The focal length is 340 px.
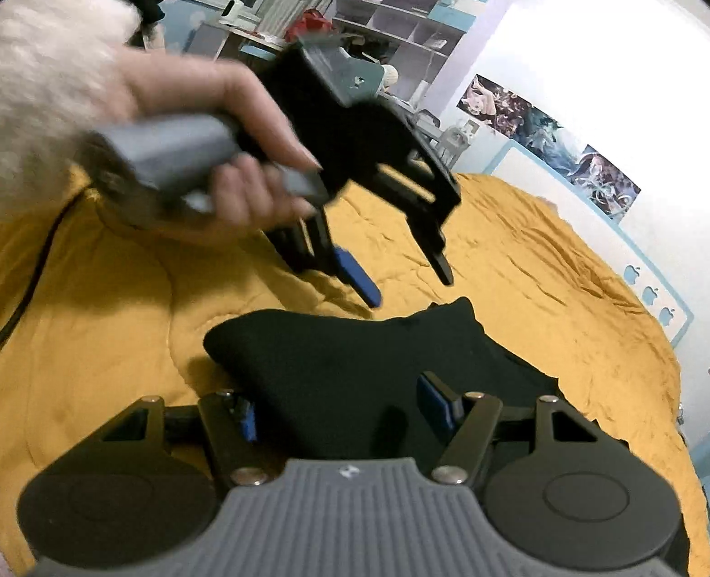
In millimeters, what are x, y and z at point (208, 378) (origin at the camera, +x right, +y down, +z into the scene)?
(-78, 47, 167)

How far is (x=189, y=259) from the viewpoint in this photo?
223 mm

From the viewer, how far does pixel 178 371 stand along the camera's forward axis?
15.9 cm

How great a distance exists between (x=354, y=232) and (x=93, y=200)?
30.9cm

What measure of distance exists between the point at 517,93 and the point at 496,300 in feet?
6.441

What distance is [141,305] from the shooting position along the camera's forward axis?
0.173m

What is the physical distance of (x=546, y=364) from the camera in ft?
1.585

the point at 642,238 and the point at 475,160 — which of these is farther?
the point at 475,160

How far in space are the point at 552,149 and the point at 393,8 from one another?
1.564 m

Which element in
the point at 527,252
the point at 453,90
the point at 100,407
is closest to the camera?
the point at 100,407

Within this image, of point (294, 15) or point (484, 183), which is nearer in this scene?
point (484, 183)

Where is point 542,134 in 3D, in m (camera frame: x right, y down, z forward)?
(1.164, -0.963, 1.750)

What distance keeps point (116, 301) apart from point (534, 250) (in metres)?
1.519

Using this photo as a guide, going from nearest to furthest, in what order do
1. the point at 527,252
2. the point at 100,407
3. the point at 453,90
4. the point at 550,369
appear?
the point at 100,407
the point at 550,369
the point at 527,252
the point at 453,90

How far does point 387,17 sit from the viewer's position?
2079 mm

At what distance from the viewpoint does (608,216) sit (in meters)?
1.563

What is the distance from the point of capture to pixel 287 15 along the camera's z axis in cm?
211.3

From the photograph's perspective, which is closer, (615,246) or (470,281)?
(470,281)

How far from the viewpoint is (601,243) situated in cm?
159.4

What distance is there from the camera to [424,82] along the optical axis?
1.948 m

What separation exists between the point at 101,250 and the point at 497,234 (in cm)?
122.2

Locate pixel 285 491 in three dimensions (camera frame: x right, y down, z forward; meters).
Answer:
(-0.012, 0.036, 0.052)

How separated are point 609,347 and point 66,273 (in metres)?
1.361
